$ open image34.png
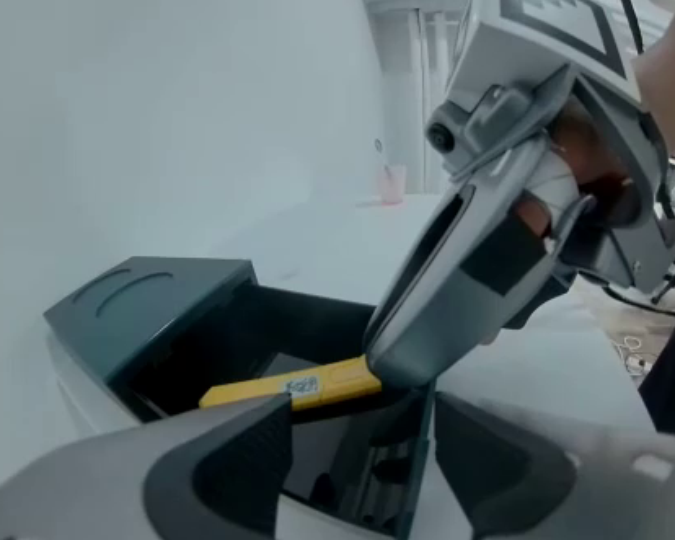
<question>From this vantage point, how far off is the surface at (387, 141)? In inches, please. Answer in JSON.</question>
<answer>{"result_in": 67}</answer>
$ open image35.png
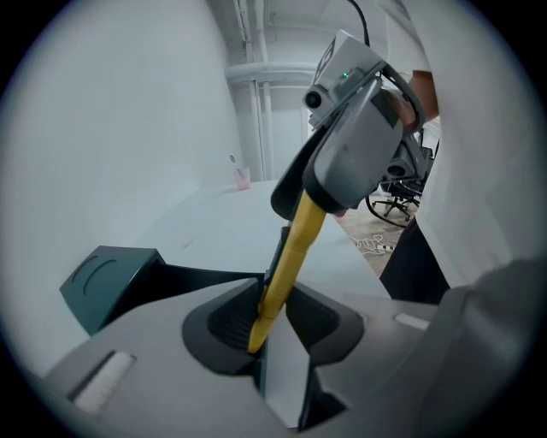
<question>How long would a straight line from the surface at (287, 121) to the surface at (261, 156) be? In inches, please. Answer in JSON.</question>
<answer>{"result_in": 25}</answer>
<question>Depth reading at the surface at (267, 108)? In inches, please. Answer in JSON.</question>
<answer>{"result_in": 52}</answer>
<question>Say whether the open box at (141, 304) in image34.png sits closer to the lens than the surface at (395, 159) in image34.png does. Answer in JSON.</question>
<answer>{"result": true}</answer>
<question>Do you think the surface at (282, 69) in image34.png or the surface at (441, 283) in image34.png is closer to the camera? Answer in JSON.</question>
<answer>{"result": "surface at (441, 283) in image34.png"}</answer>
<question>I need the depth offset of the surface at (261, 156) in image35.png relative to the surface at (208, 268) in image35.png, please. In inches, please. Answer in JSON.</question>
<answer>{"result_in": 55}</answer>
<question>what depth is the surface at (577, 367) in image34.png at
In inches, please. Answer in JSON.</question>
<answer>{"result_in": 5}</answer>
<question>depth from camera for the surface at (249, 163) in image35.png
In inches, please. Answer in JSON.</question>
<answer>{"result_in": 68}</answer>
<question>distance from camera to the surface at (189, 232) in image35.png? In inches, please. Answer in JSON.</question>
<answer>{"result_in": 12}</answer>
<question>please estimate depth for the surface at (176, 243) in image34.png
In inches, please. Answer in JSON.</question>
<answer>{"result_in": 15}</answer>
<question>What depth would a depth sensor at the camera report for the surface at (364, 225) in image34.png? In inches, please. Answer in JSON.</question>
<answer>{"result_in": 18}</answer>
